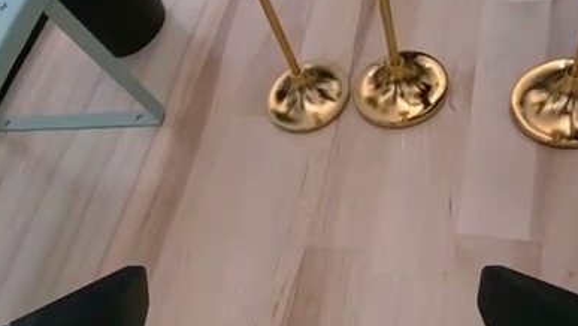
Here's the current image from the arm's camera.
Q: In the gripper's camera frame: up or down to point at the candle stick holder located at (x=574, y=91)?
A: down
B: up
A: B: up
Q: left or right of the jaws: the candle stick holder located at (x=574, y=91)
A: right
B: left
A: A: right
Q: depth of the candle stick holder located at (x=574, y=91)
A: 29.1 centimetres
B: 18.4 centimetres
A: A: 29.1 centimetres
